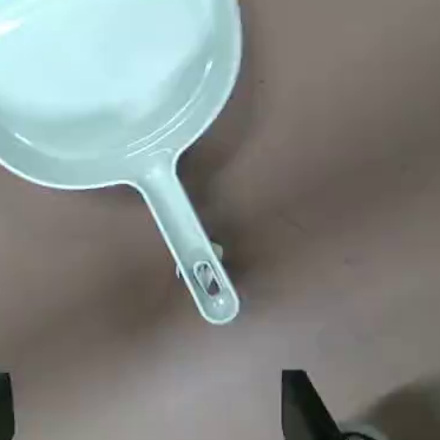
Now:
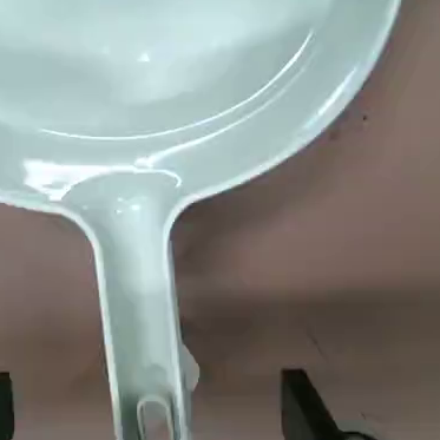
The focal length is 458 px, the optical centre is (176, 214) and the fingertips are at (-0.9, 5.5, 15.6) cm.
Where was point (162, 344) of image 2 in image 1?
[197, 237]
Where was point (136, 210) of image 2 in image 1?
[156, 172]
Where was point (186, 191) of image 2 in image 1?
[178, 151]
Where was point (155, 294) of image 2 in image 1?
[184, 213]
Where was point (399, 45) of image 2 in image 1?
[262, 36]
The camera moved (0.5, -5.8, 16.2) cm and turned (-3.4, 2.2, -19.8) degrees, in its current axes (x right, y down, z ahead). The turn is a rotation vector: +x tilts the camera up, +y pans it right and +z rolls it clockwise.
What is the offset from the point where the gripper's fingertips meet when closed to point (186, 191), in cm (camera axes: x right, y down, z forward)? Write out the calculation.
Match in image 1: (178, 151)
Lens distortion: small
Corrected for the turn = (178, 151) rotated by (3.4, -2.2, 19.8) degrees = (187, 125)
Shift in y = 125 - 191 = -66 px
Pixels from centre = 125 - 214 = -89 px
Depth = (focal length * move down - pixels from centre * move ahead) / shift = (458 * (-5.8) - (-89) * 16.2) / (-66) = (-2656.4 - (-1441.8)) / (-66) = -1214.6 / (-66) = 18.4 cm
Right of the camera = (x - centre x) * depth / focal length = (186 - 176) * 18.4 / 458 = 0.4 cm
Down from the camera = (y - centre y) * depth / focal length = (191 - 214) * 18.4 / 458 = -0.9 cm
From the fingertips = (right, down, depth) - fingertips = (0.4, -0.9, 18.4) - (-0.9, 5.5, 15.6) = (1.3, -6.4, 2.8) cm
Between the fingers? no
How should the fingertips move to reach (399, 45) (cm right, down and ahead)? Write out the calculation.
Match in image 1: (262, 36)
Lens distortion: small
Corrected for the turn = (262, 36) rotated by (3.4, -2.2, 19.8) degrees = (306, 44)
Shift in x = 306 - 399 = -93 px
Pixels from centre = 306 - 176 = 130 px
Depth = (focal length * move right - pixels from centre * move ahead) / shift = (458 * 0.5 - 130 * 16.2) / (-93) = (229 - 2106) / (-93) = -1877 / (-93) = 20.2 cm
Right of the camera = (x - centre x) * depth / focal length = (399 - 176) * 20.2 / 458 = 9.8 cm
Down from the camera = (y - centre y) * depth / focal length = (45 - 214) * 20.2 / 458 = -7.5 cm
From the fingertips = (right, down, depth) - fingertips = (9.8, -7.5, 20.2) - (-0.9, 5.5, 15.6) = (10.7, -13.0, 4.6) cm
Between the fingers? no
